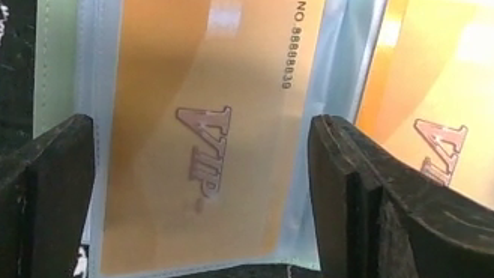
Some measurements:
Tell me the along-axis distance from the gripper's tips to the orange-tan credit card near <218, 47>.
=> Approx. 22 millimetres
